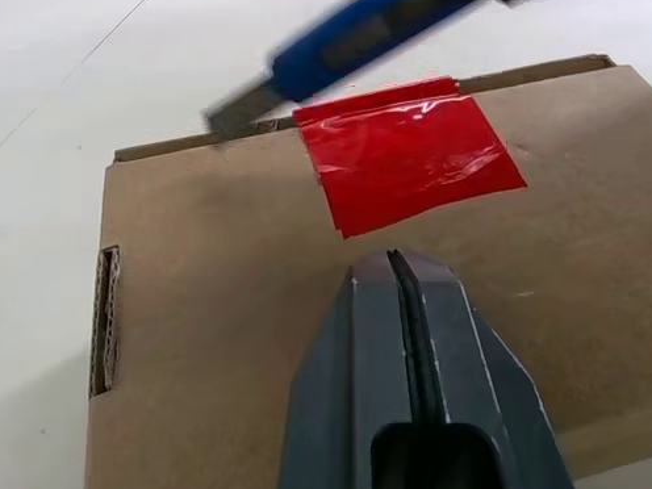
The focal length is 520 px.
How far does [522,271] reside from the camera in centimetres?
10.9

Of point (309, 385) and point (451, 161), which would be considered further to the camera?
point (451, 161)

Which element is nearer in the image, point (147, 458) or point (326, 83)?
point (147, 458)

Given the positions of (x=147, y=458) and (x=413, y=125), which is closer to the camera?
(x=147, y=458)

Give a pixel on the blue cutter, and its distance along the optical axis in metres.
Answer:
(381,17), 0.126 metres

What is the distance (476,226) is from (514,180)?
18mm

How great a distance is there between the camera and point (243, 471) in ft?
0.278

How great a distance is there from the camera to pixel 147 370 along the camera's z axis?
0.102 metres

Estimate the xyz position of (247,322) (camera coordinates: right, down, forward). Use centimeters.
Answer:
(-1.6, 1.6, 10.7)

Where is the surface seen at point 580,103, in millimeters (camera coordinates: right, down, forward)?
(70, -39, 138)

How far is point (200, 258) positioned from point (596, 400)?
0.087 m

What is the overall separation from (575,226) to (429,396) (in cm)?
7.4

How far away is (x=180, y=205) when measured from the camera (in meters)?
0.133

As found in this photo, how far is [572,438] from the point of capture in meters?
0.085

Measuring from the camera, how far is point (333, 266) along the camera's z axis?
113 millimetres

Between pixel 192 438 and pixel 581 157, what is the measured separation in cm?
11.0

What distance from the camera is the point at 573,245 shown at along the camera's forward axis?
112 mm

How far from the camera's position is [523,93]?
14.4 centimetres

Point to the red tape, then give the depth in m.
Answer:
(408, 153), 0.135 m
